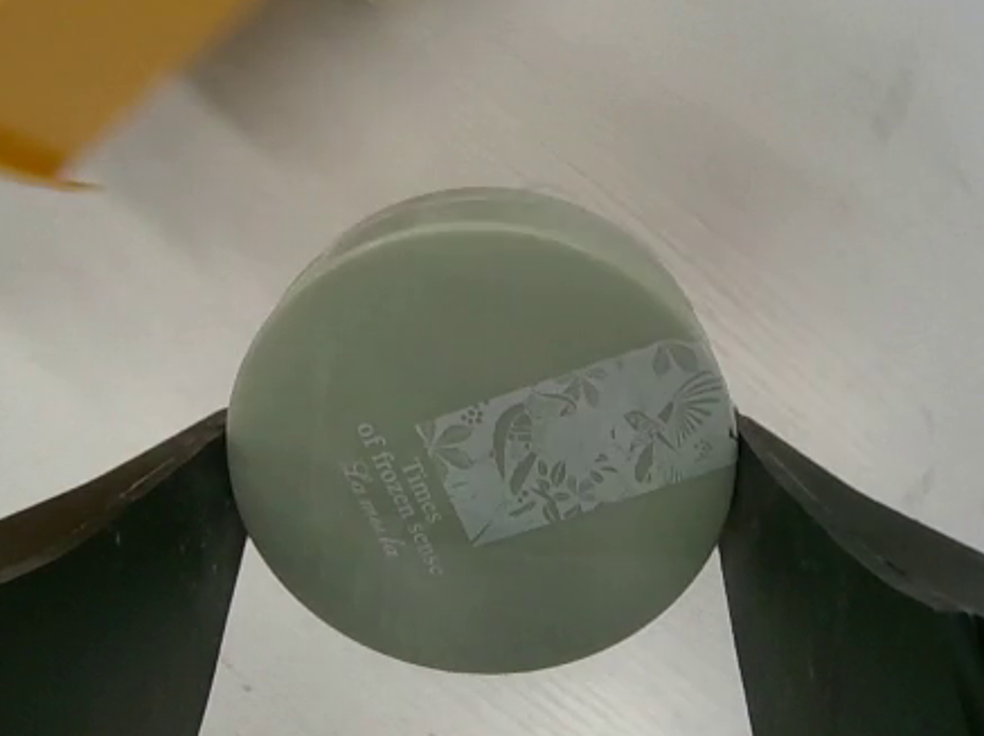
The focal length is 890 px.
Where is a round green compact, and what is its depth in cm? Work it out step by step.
Location: (485, 428)
Opposite edges: (257, 548), (698, 327)
Span in the image = sqrt((698 - 257)**2 + (548 - 327)**2) = 493 px
True span ~ 7.3 cm
Depth = focal length * true span / span in the image = 890 * 7.3 / 493 = 13.2 cm
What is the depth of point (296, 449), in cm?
12.7
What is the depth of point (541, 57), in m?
0.35
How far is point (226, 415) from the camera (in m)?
0.14
